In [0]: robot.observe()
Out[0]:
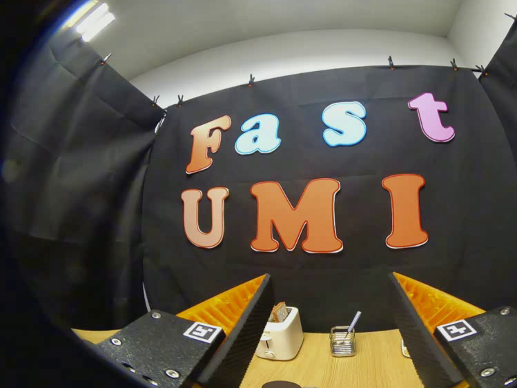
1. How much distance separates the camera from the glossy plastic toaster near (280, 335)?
46.4 centimeters.
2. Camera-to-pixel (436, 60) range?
108.7 centimeters.
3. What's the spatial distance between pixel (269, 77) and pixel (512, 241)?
161.3 centimeters.
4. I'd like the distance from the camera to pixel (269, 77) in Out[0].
128.7 centimeters.
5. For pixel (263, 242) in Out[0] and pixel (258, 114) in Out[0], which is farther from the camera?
Pixel (258, 114) in Out[0].
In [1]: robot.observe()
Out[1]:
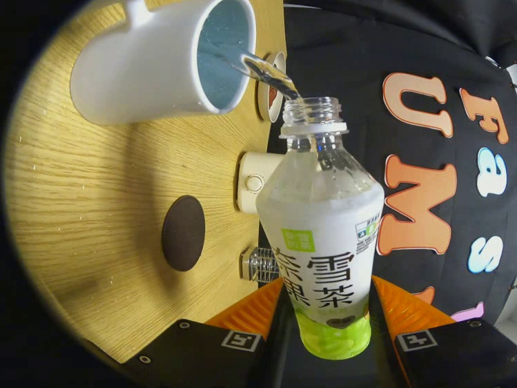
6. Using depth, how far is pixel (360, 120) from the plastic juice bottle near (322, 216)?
69.0 centimeters.
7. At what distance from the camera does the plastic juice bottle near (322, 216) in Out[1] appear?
7.8 centimeters.
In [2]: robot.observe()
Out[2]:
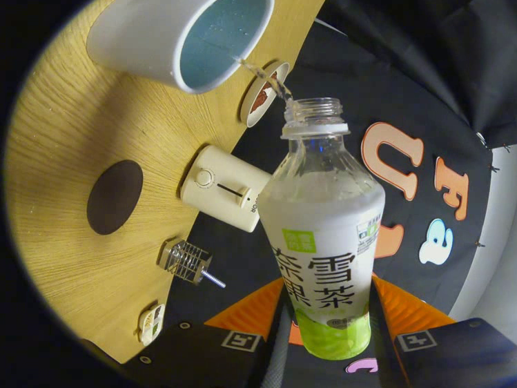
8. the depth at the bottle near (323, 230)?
7.9 centimeters.
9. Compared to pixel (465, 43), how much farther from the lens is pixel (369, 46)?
31.8 centimeters.
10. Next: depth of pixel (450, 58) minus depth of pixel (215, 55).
44.8 centimeters.
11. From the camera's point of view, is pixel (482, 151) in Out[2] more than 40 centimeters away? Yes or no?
Yes.
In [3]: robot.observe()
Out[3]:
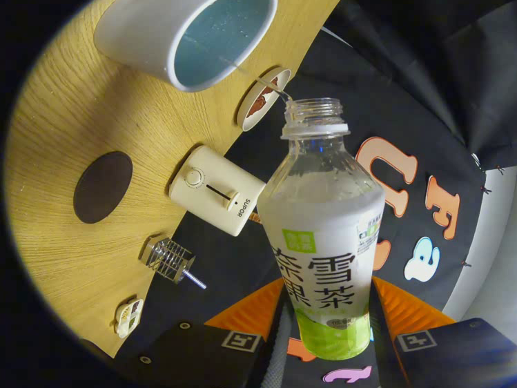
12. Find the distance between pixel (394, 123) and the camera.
81.2 centimeters.
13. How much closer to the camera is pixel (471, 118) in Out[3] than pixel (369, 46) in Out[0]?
63.7 centimeters.
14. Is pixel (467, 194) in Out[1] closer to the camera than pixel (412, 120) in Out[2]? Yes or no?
Yes.
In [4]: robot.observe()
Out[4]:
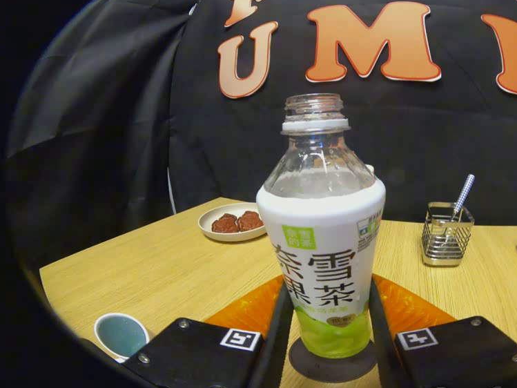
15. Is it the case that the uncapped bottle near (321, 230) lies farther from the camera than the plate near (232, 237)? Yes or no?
No.
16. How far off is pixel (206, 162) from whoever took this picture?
90.7 centimeters.
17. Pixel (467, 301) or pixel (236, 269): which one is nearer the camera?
Pixel (467, 301).
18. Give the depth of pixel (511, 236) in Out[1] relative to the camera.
51.6 centimeters.
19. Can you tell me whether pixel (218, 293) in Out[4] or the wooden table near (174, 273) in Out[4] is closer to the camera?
Pixel (218, 293) in Out[4].
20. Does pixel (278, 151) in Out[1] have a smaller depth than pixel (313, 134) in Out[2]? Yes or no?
No.
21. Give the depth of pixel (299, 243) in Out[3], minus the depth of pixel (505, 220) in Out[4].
-19.1 centimeters.
